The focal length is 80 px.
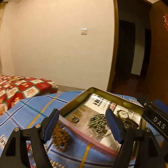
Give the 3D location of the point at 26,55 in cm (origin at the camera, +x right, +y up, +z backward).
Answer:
(-117.1, 62.0, -125.6)

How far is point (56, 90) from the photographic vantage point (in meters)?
0.500

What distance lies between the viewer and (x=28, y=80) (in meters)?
0.433

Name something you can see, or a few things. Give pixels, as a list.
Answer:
- red patterned cover [3,90]
- brown wooden bead bracelet [61,137]

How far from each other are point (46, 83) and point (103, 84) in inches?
39.04

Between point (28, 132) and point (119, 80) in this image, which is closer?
point (28, 132)

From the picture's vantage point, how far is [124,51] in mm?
2265

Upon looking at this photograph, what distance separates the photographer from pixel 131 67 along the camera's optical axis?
96.97 inches

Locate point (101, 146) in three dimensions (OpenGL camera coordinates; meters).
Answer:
(0.030, -0.102, -0.099)

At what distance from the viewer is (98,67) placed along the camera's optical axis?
1173 mm

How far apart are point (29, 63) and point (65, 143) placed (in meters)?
1.714

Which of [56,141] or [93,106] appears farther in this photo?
[93,106]

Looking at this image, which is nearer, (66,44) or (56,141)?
(56,141)

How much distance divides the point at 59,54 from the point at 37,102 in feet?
3.671

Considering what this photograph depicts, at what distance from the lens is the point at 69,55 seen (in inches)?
45.89

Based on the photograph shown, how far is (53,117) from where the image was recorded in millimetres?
89

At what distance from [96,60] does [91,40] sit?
0.317 metres

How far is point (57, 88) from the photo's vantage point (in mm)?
512
